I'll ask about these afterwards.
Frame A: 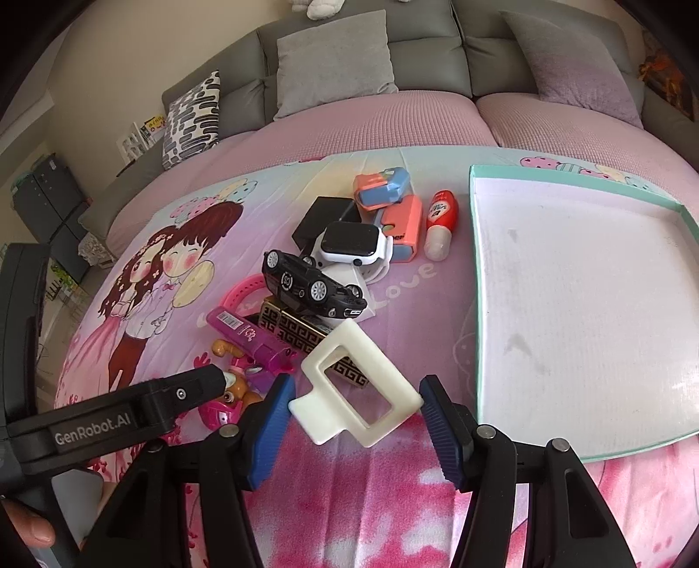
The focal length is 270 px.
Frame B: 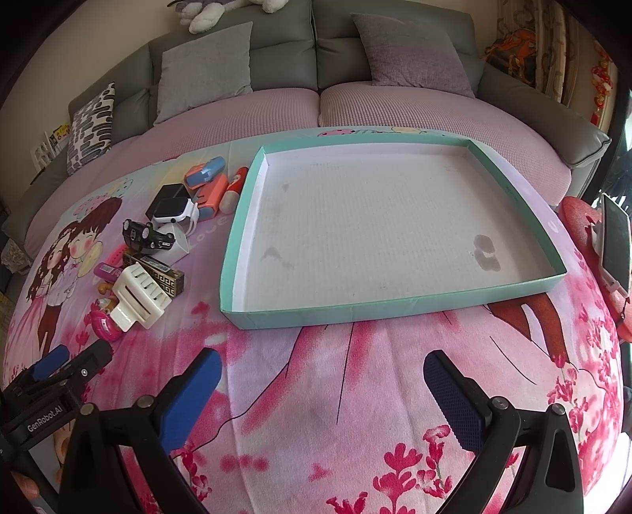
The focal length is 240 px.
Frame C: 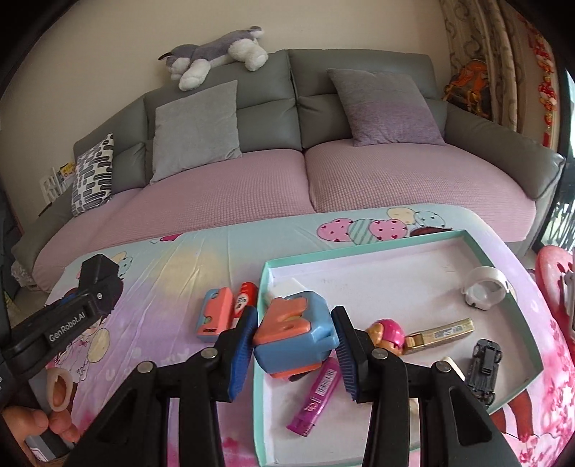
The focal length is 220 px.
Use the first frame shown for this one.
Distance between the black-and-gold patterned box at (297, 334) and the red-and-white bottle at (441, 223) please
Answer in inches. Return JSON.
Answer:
{"estimate_in": 5.2}
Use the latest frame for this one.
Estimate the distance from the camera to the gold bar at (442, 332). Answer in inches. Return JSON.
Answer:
{"estimate_in": 6.6}
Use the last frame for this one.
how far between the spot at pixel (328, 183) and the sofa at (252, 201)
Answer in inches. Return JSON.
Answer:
{"estimate_in": 7.5}
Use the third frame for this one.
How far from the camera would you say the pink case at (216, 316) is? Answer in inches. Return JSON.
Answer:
{"estimate_in": 9.3}
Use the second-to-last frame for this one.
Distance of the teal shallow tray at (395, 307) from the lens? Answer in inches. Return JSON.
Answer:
{"estimate_in": 5.9}
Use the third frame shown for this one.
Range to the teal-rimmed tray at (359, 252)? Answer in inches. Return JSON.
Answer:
{"estimate_in": 10.6}
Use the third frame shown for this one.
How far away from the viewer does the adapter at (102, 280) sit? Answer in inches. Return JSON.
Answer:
{"estimate_in": 5.5}
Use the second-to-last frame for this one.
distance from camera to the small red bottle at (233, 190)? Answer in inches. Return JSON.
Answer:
{"estimate_in": 9.8}
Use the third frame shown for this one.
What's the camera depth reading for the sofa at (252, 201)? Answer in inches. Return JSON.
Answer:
{"estimate_in": 19.0}
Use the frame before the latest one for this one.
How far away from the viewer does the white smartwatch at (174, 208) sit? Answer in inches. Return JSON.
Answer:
{"estimate_in": 8.3}
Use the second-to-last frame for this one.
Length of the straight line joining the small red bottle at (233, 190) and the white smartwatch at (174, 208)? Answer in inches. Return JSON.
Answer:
{"estimate_in": 2.8}
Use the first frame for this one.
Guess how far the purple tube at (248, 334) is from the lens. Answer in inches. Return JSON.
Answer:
{"estimate_in": 6.3}
